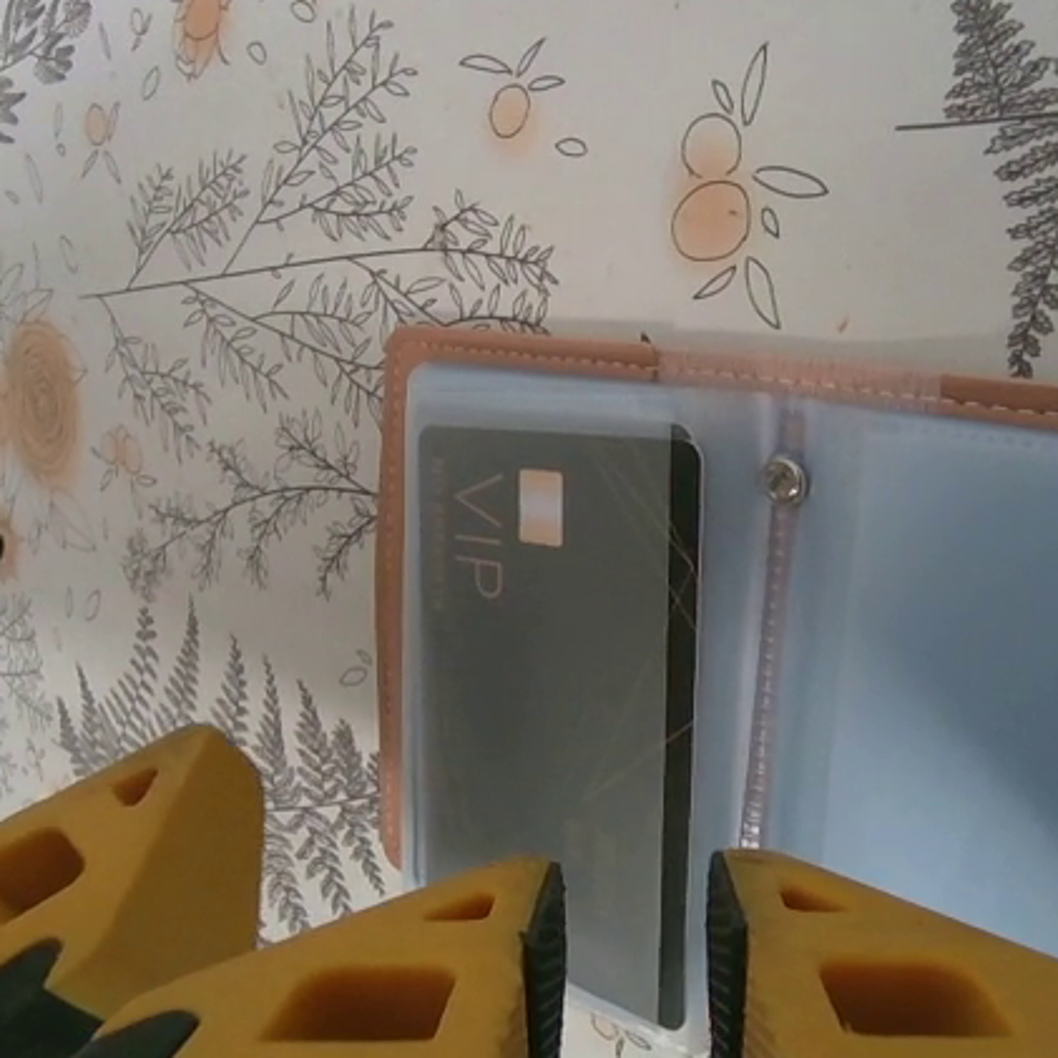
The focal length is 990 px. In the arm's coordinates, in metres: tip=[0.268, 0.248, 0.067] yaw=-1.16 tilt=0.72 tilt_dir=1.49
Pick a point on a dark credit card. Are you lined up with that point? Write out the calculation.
Dark credit card: pixel (559, 539)
Spot straight below the gripper: (871, 751)
Error right in the picture: about -0.044 m
Error up in the picture: about 0.027 m
Picture right, in the arm's axes = (cos(yaw), sin(yaw)) = (cos(-1.16), sin(-1.16)) = (0.399, -0.917)
Picture up, in the arm's axes = (-sin(yaw), cos(yaw)) = (0.917, 0.399)
Move = error right * picture right + error up * picture up = -0.044 * (0.399, -0.917) + 0.027 * (0.917, 0.399) = (0.007, 0.051) m
Target = tip + move = (0.268, 0.248) + (0.007, 0.051) = (0.275, 0.299) m
Length of the move = sqrt(0.007^2 + 0.051^2) = 0.051 m
Lined up (within 0.02 m)? 0.051 >= 0.02, so no
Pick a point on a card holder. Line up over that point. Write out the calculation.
Card holder: pixel (1026, 677)
Spot straight below the gripper: (871, 751)
Error right in the picture: about 0.019 m
Error up in the picture: about 0.014 m
Picture right, in the arm's axes = (cos(yaw), sin(yaw)) = (cos(-1.16), sin(-1.16)) = (0.399, -0.917)
Picture up, in the arm's axes = (-sin(yaw), cos(yaw)) = (0.917, 0.399)
Move = error right * picture right + error up * picture up = 0.019 * (0.399, -0.917) + 0.014 * (0.917, 0.399) = (0.020, -0.012) m
Target = tip + move = (0.268, 0.248) + (0.020, -0.012) = (0.288, 0.236) m
Length of the move = sqrt(0.020^2 + (-0.012)^2) = 0.023 m
Lined up before moving (within 0.02 m)? 0.023 >= 0.02, so no
